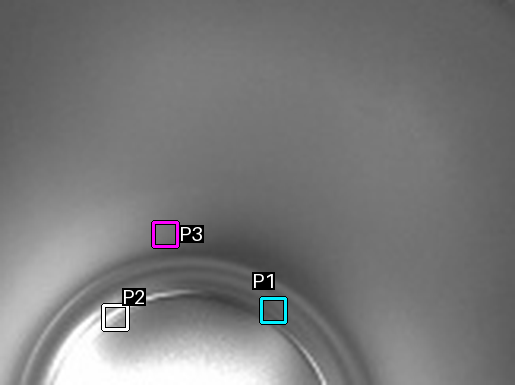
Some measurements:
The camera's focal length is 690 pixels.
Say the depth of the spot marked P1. 5.2in
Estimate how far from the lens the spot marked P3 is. 4.9in
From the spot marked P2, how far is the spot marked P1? 1.2in
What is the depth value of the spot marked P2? 5.1in
